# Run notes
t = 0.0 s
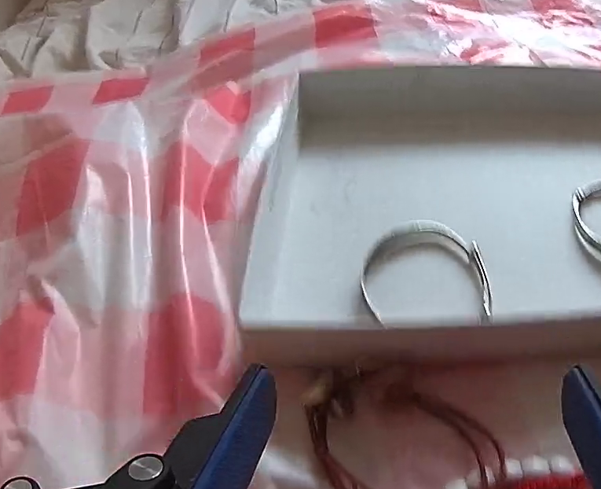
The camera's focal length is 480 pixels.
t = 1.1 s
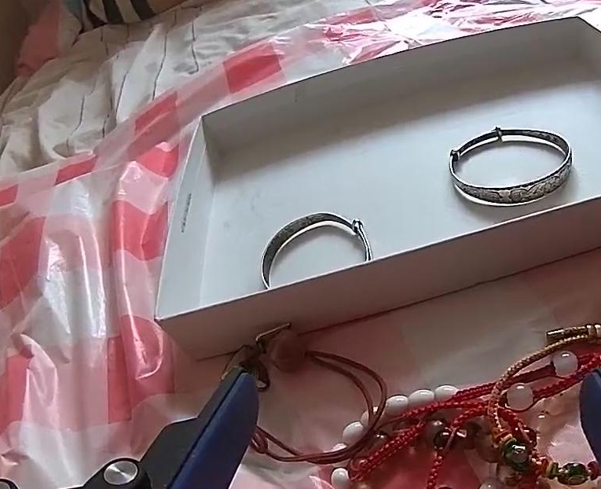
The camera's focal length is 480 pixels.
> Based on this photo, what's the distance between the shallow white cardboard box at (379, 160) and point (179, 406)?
0.179 m
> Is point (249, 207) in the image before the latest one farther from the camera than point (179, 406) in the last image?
Yes
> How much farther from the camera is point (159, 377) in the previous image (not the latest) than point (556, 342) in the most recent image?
0.039 m
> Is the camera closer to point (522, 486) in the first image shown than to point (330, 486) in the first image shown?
Yes
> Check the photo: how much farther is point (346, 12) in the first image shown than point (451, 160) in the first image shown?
0.166 m
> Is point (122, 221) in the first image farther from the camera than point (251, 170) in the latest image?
No
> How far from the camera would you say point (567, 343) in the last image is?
0.163 m
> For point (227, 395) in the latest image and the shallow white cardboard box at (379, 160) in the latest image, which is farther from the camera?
The shallow white cardboard box at (379, 160) in the latest image
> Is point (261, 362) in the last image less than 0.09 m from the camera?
No
